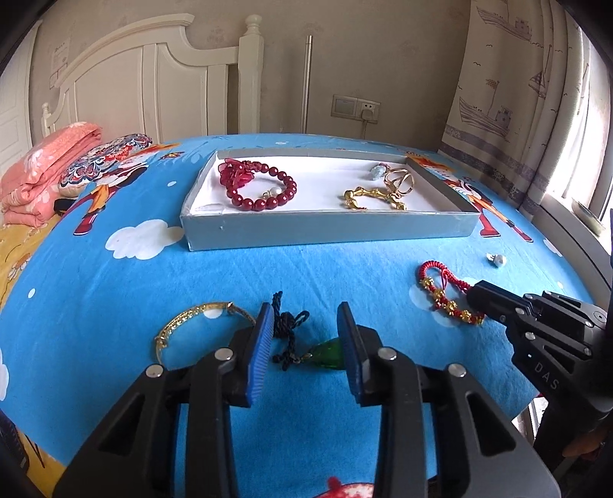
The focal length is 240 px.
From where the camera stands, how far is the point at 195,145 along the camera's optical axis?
1.299 ft

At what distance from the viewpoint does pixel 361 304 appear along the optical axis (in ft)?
0.495

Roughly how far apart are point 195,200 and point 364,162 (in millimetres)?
247

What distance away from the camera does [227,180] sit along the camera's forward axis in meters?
0.249

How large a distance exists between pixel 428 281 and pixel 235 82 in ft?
2.897

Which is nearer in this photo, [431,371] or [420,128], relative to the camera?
[431,371]

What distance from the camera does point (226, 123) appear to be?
2.507 feet

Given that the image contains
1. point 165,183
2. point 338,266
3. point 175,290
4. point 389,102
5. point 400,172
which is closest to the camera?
point 175,290

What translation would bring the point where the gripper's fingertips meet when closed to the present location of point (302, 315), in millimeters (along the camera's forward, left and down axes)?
(9, 2, 3)

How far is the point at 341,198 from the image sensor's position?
25.9 cm

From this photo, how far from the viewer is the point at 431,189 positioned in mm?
289

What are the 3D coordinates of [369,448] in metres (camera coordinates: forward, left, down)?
(0.080, -0.030, 0.093)

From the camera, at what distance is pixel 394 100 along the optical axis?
0.712m

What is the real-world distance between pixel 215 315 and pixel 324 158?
26.4 cm

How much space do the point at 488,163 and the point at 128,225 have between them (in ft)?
2.605

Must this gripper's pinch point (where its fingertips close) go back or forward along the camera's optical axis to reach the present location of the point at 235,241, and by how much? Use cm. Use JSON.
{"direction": "forward", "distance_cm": 4.7}

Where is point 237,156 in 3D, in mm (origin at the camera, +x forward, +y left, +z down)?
(292, 92, -130)

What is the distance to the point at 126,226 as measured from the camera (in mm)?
197

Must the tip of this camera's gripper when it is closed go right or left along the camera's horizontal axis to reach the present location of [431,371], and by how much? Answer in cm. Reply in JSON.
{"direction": "right", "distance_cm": 4.4}

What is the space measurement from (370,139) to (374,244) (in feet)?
2.537

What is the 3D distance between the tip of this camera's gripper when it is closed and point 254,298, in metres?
0.038

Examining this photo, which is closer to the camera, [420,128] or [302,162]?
[302,162]

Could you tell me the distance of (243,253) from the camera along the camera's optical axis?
0.180 metres

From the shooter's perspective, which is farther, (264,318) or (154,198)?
(154,198)

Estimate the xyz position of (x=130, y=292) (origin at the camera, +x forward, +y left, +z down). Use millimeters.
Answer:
(137, 129, 29)

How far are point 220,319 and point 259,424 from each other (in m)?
0.067

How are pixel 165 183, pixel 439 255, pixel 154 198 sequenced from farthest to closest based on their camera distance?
pixel 165 183
pixel 154 198
pixel 439 255
